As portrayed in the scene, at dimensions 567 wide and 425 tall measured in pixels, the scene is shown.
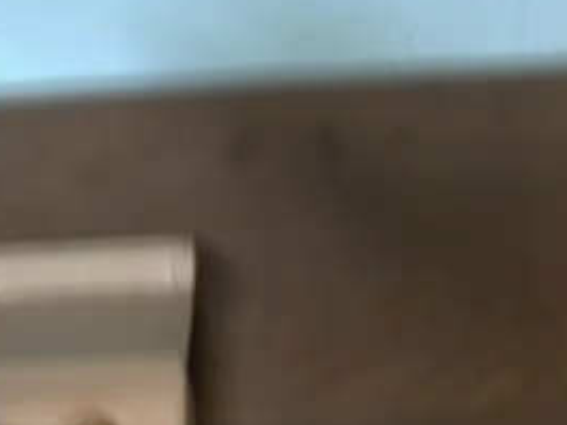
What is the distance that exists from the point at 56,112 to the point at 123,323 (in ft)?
0.880

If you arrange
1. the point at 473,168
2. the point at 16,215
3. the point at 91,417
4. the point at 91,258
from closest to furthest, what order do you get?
the point at 91,417 → the point at 91,258 → the point at 16,215 → the point at 473,168

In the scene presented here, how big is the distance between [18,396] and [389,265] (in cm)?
32.7

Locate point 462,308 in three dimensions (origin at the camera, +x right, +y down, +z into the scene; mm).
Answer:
(157, 84, 609)

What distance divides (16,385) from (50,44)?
13.03 inches

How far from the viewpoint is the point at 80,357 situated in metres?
0.475

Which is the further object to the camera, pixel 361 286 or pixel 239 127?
pixel 239 127

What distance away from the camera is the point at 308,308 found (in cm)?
60.4

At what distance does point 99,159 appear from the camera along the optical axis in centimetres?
67.2

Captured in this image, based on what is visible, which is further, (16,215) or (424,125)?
(424,125)

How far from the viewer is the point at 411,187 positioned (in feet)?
2.189

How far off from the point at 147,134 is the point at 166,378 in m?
0.289

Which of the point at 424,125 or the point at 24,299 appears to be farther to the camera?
the point at 424,125

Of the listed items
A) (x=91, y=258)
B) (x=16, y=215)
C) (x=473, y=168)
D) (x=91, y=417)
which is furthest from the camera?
(x=473, y=168)

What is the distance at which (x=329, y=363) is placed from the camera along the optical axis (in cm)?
58.1

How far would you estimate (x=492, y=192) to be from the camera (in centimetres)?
66.9

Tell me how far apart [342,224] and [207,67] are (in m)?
0.213

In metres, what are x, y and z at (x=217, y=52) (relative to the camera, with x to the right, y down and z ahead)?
(-0.064, -0.157, 0.690)

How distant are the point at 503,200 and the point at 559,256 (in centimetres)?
7.2

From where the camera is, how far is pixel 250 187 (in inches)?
26.04

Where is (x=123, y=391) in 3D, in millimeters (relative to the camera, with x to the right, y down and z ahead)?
(-113, 127, 487)

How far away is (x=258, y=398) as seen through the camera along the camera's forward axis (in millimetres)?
565

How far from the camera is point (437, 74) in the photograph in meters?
0.736
